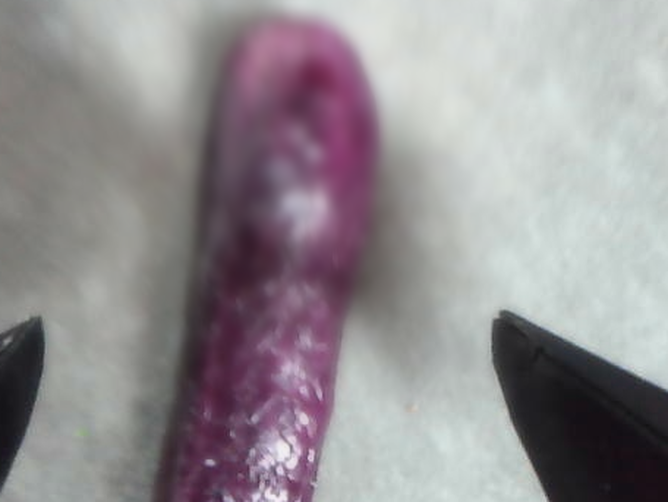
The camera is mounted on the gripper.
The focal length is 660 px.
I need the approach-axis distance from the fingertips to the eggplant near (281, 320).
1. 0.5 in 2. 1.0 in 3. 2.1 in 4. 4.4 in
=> 1
